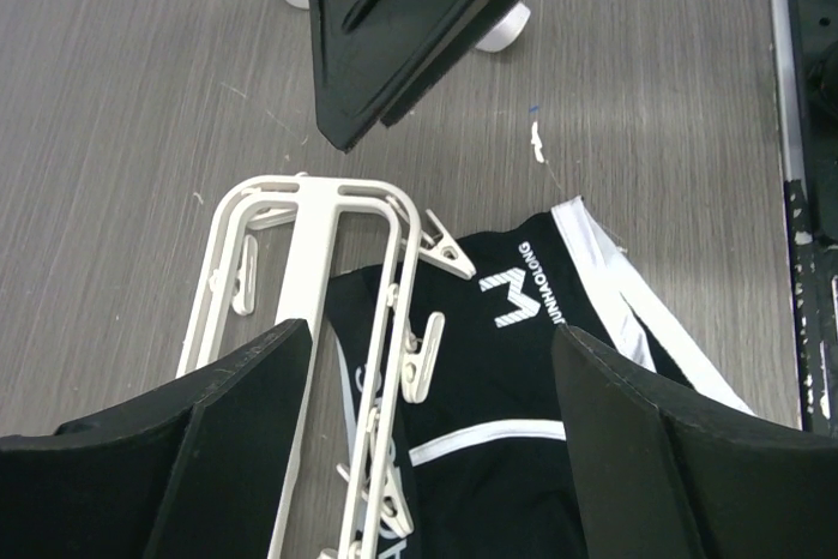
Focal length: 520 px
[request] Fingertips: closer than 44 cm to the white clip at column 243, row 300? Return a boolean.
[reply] True
